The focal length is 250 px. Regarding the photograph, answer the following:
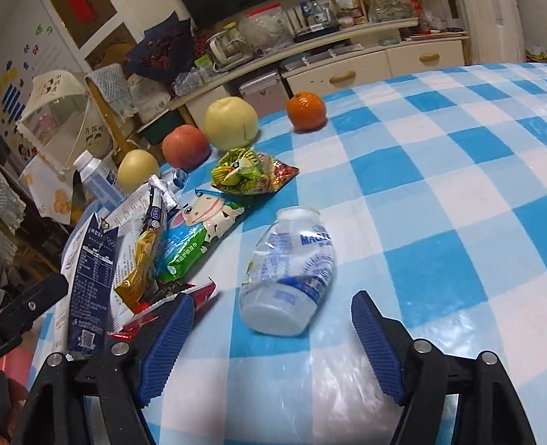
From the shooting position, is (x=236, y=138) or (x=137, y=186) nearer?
(x=236, y=138)

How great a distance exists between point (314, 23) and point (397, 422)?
1.60m

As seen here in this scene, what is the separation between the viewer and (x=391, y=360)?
63 millimetres

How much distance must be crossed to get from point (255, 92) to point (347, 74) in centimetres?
48.6

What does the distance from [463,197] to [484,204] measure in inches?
0.72

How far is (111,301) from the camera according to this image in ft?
0.58

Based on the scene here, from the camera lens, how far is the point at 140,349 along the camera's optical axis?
0.07 metres

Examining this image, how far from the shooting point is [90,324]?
14.5 centimetres

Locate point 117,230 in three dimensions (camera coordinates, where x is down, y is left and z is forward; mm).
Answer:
(7, 155, 219)

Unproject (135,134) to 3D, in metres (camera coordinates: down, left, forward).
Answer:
(-0.556, 0.862, 1.348)

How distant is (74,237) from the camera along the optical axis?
0.669ft

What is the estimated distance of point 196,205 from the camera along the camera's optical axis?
243mm

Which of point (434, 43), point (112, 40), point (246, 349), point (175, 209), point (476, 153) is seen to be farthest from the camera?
point (112, 40)

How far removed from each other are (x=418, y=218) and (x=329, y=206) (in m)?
0.07

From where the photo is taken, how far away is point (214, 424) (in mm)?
119

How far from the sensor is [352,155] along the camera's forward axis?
9.54 inches

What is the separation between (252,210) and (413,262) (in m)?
0.15

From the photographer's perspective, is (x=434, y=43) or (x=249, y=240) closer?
(x=249, y=240)

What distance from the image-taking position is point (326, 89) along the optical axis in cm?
116.7

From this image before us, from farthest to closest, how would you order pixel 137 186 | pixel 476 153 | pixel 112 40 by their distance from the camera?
pixel 112 40 → pixel 137 186 → pixel 476 153

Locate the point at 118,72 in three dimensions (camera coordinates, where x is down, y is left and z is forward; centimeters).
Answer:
(-95.2, 97.1, 116.8)

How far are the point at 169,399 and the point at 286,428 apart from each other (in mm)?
92

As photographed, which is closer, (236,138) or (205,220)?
(205,220)
